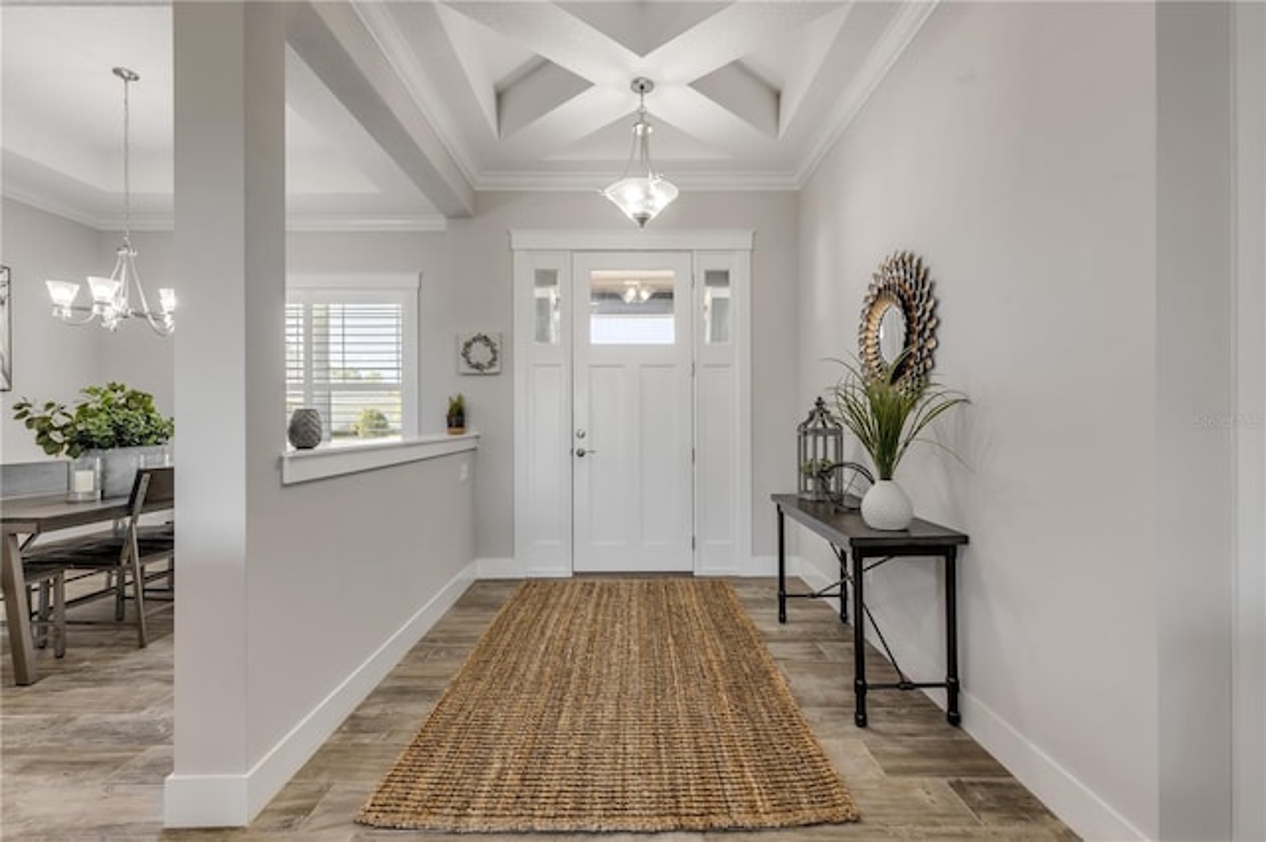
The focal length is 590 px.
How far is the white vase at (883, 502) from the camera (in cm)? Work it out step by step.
Edges: (860, 506), (913, 506)
Real size: about 19.7 cm
Apparent size = 913 - 860 = 53 px
Distance from the camera = focal length * real size / apparent size = 590 * 19.7 / 53 = 219.3 cm
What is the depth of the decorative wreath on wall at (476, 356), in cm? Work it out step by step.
Edges: (457, 354), (501, 353)
Real size: about 31.8 cm
Apparent size = sqrt((501 - 457)^2 + (354 - 353)^2) = 44 px
Distance from the camera = focal length * real size / apparent size = 590 * 31.8 / 44 = 426.4 cm
